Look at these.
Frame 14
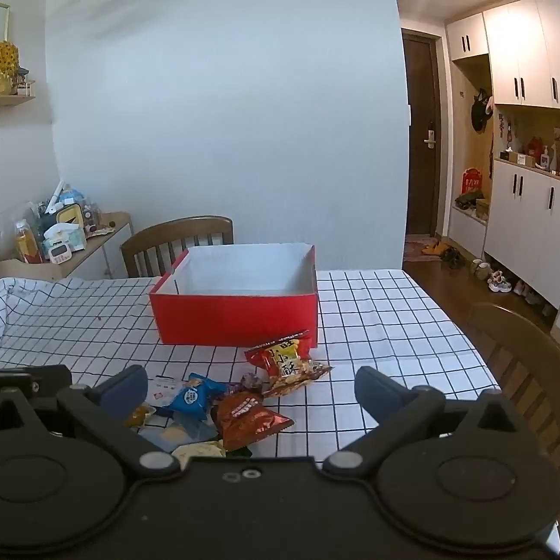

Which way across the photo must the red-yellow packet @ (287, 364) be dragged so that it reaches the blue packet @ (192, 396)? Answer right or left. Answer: Left.
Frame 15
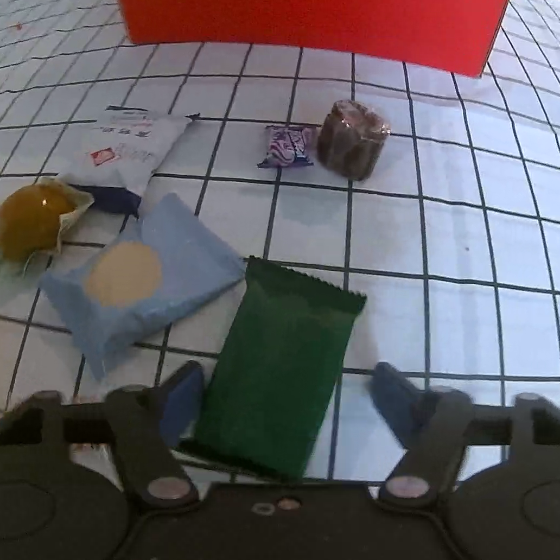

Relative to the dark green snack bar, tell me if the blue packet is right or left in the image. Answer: Left.
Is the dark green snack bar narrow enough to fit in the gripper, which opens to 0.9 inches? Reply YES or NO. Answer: NO.
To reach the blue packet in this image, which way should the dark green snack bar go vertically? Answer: Up.
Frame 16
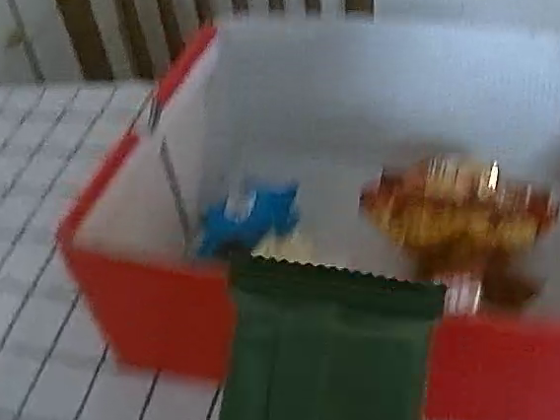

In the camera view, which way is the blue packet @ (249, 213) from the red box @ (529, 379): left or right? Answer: Left.
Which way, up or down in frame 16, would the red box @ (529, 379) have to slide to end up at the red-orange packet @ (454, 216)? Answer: Up.
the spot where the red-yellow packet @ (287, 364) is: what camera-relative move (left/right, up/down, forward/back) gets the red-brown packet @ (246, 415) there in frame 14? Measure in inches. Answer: Right by 2.1 inches, then up by 1.8 inches, then forward by 2.8 inches.
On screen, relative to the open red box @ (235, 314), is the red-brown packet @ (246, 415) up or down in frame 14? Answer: Down.
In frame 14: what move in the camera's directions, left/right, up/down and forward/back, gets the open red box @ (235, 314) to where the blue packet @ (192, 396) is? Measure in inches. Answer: Left by 2.0 inches, then down by 4.0 inches, then back by 4.3 inches.
